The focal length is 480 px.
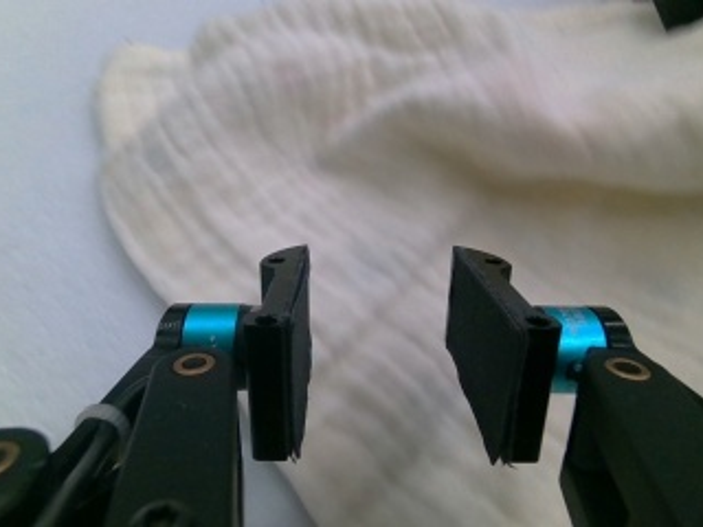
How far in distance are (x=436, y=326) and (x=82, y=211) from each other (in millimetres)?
116

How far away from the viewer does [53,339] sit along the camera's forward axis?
0.126m

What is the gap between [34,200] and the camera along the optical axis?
0.149 metres

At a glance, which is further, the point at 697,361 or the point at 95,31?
the point at 95,31

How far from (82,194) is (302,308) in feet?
0.353

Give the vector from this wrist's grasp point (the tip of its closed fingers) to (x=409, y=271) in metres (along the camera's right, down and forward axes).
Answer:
(0.013, -0.005, 0.037)

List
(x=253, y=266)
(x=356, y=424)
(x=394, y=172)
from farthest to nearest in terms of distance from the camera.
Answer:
1. (x=394, y=172)
2. (x=253, y=266)
3. (x=356, y=424)

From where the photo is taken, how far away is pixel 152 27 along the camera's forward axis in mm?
203

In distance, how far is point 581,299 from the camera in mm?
153

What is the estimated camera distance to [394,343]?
13.7 centimetres

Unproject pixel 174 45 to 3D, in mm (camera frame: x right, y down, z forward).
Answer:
(-75, -92, 197)

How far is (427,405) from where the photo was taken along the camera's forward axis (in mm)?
129

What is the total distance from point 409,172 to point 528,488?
0.337ft

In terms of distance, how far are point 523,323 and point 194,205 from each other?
11.6 cm

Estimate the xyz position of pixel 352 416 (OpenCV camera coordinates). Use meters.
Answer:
(0.000, 0.040, 0.125)

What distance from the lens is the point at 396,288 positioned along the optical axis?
14.7 cm

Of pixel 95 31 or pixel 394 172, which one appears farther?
pixel 95 31

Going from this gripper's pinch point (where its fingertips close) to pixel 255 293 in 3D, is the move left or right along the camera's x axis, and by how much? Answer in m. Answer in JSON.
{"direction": "left", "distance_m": 0.032}

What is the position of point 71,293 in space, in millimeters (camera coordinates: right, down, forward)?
(-81, 9, 134)

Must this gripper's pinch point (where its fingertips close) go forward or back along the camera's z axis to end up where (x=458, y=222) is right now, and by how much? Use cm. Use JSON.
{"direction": "forward", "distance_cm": 5.0}

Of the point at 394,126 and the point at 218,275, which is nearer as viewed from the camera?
the point at 218,275

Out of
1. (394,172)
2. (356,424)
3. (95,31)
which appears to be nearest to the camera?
(356,424)

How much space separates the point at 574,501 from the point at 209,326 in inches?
2.41

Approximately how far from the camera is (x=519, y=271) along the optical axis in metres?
0.156

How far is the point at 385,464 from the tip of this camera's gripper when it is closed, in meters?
0.043

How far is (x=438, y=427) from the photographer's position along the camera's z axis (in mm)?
126

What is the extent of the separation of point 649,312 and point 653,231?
33 mm
